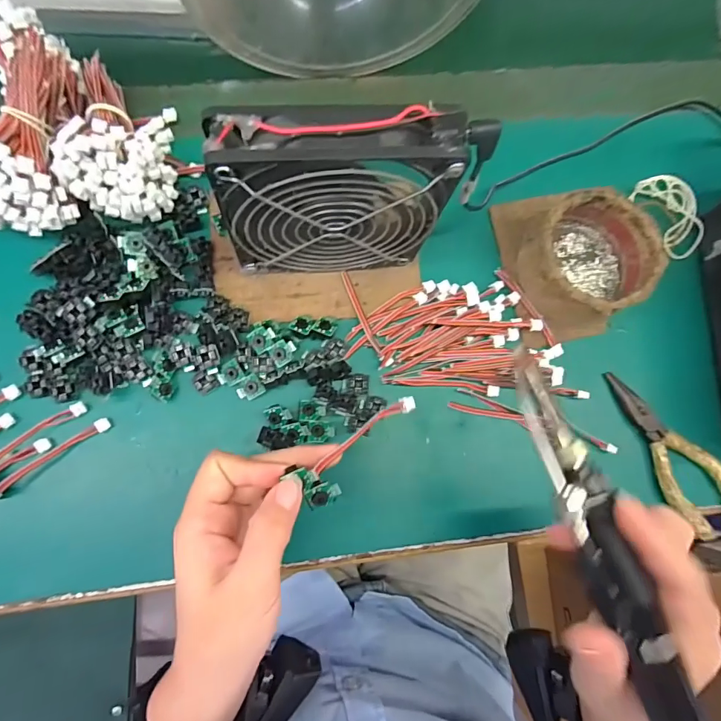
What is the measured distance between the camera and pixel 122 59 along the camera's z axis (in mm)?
320

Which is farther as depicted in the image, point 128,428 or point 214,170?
point 128,428

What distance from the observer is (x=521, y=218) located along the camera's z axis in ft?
1.12

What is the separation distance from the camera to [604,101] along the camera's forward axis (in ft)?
1.28

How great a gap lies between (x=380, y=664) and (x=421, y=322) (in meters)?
0.30

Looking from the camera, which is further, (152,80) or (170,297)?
(152,80)

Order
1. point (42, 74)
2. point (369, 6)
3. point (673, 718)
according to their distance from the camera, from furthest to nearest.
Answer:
point (369, 6) > point (42, 74) > point (673, 718)

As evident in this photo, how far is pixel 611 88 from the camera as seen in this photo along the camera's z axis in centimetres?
38.2

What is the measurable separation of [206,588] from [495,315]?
245 mm

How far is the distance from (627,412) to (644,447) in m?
0.03

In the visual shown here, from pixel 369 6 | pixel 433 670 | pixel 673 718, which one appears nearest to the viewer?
pixel 673 718

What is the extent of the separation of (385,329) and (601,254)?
174mm

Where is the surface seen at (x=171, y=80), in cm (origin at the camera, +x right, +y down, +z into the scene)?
(-13.9, -20.2, 33.6)

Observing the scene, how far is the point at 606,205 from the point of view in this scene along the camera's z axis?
318mm

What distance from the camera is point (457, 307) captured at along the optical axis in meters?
0.32

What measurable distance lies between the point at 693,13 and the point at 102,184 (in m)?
0.49

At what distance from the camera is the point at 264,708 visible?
23.2 cm

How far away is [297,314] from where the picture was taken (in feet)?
1.01

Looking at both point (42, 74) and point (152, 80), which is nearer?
point (42, 74)

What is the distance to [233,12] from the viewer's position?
0.29 meters

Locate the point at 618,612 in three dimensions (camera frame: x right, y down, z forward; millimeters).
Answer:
(109, 108, 180)

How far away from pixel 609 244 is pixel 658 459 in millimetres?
162

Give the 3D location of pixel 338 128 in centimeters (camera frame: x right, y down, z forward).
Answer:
(-1.0, -9.9, 20.0)
